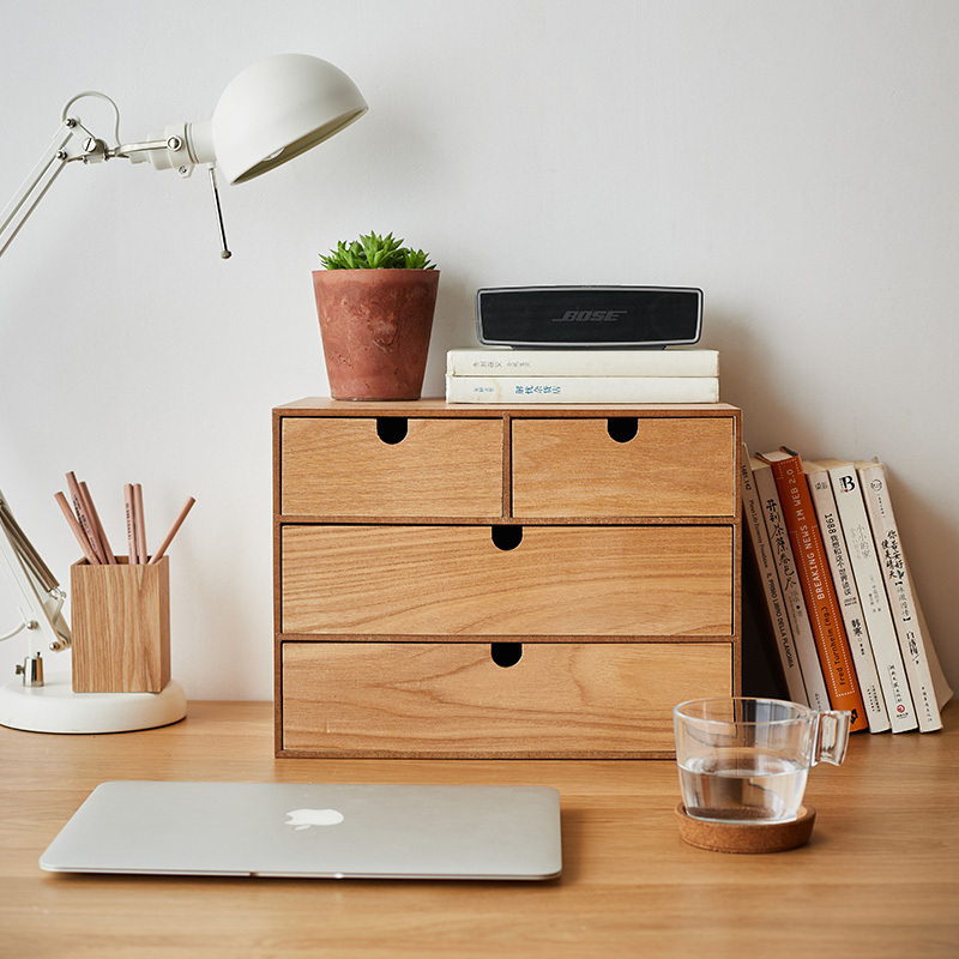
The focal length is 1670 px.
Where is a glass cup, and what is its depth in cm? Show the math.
Pixel: (752, 755)
Edge pixels: (680, 770), (848, 737)
Apparent span = √((848 − 680)² + (770 − 737)²) = 171 px
True span ≈ 11.2 cm
Depth = focal length × true span / apparent span = 1670 × 11.2 / 171 = 109.4 cm
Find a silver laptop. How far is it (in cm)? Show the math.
Pixel: (313, 832)
Edge pixels: (61, 832), (558, 832)
Apparent span = 558 − 61 = 497 px
True span ≈ 32.0 cm
Depth = focal length × true span / apparent span = 1670 × 32.0 / 497 = 107.5 cm
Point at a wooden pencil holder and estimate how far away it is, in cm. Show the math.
Pixel: (120, 626)
Edge pixels: (120, 692), (121, 556)
Apparent span = √((121 − 120)² + (692 − 556)²) = 136 px
True span ≈ 10.7 cm
Depth = focal length × true span / apparent span = 1670 × 10.7 / 136 = 131.4 cm
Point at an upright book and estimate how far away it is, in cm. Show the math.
Pixel: (816, 586)
Edge pixels: (780, 450), (857, 730)
Apparent span = √((857 − 780)² + (730 − 450)²) = 290 px
True span ≈ 22.9 cm
Depth = focal length × true span / apparent span = 1670 × 22.9 / 290 = 131.9 cm
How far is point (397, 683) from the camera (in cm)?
125.6
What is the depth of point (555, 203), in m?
1.401
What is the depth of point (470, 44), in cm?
139.2
